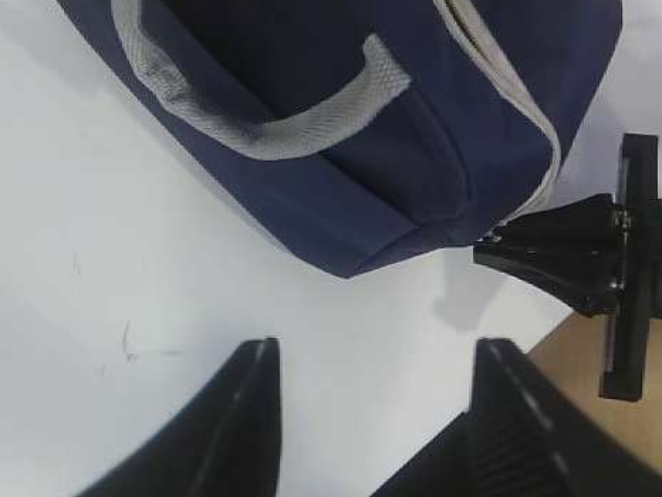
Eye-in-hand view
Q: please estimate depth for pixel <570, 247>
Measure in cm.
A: 31.7 cm
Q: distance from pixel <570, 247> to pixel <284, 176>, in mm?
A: 134 mm
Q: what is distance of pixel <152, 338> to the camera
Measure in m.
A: 0.399 m
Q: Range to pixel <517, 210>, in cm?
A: 28.6 cm
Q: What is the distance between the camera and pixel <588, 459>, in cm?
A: 8.1 cm
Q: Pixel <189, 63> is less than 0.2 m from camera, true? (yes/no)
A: no
